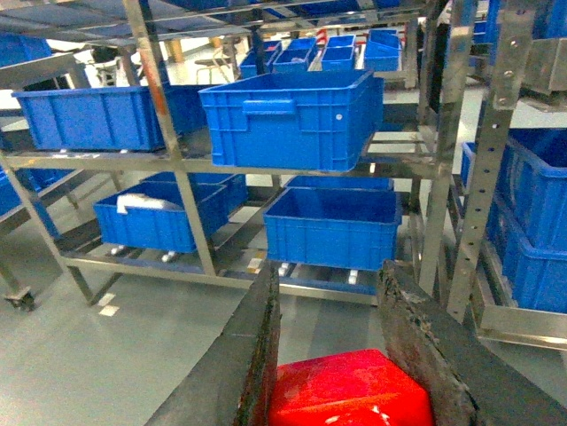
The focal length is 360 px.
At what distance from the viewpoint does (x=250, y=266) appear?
54.21 inches

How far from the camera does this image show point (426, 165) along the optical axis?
2.582 ft

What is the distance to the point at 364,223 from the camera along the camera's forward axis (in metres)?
1.063

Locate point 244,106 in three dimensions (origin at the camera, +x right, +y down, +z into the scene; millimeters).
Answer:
(-90, -228, 709)

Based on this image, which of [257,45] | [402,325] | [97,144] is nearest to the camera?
[402,325]

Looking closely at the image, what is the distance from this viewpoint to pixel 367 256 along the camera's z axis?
111.4cm

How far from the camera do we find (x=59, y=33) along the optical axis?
1229 millimetres

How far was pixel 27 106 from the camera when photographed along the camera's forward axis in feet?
3.570

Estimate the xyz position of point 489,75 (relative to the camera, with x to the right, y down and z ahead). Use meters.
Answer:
(0.391, -0.281, 0.688)

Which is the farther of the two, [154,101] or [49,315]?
[49,315]

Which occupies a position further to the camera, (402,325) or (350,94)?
(350,94)

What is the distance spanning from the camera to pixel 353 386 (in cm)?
7.3

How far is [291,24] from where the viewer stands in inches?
51.03

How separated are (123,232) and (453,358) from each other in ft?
4.775

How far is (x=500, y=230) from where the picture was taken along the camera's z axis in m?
0.959

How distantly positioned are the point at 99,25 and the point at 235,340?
4.454 ft

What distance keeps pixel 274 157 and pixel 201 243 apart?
0.467 metres

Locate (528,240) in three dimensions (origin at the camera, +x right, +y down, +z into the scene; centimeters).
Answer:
(53.1, 4.7, 78.4)

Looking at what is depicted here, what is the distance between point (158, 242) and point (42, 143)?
49.1cm

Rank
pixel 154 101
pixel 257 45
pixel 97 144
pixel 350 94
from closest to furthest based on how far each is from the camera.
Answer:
pixel 350 94 → pixel 154 101 → pixel 97 144 → pixel 257 45

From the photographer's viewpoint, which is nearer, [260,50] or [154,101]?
[154,101]

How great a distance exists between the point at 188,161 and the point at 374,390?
0.944 metres

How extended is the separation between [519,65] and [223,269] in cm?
96.6
